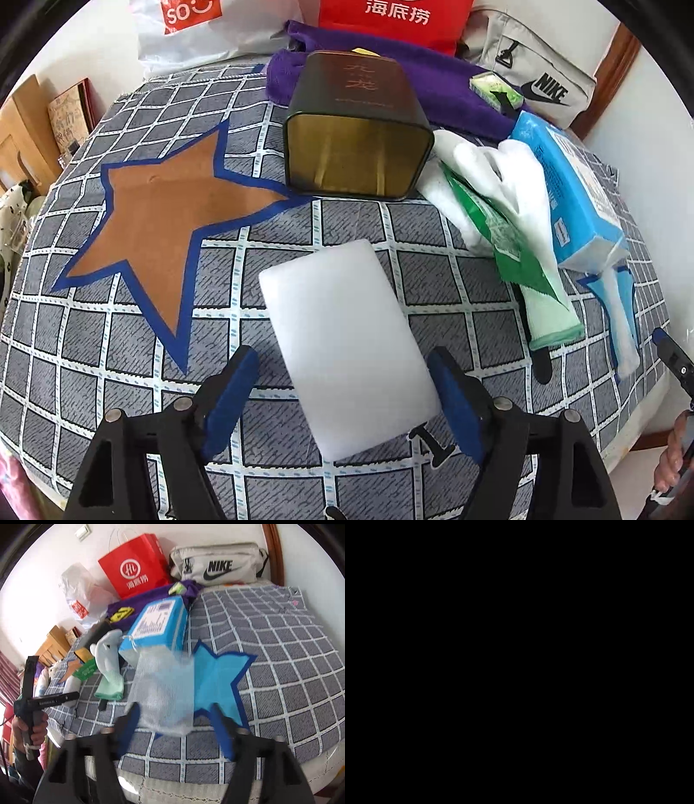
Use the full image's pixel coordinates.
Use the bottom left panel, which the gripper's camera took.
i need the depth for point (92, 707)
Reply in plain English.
Roughly 22.2 centimetres.
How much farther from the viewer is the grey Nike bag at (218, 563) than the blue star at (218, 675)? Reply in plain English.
Around 14.2 centimetres, I think.
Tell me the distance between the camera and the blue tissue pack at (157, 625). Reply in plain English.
20.2 centimetres, roughly.
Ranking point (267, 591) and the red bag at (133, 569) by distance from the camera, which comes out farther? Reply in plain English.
The red bag at (133, 569) is further.
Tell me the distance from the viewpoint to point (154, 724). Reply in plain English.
15.6 centimetres.
